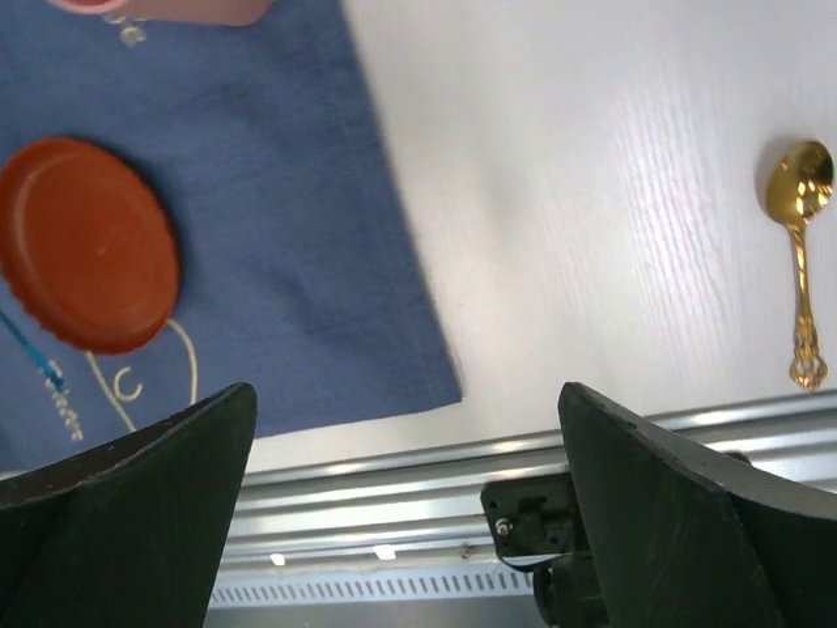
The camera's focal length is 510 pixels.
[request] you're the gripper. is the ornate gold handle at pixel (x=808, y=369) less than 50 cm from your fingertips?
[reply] Yes
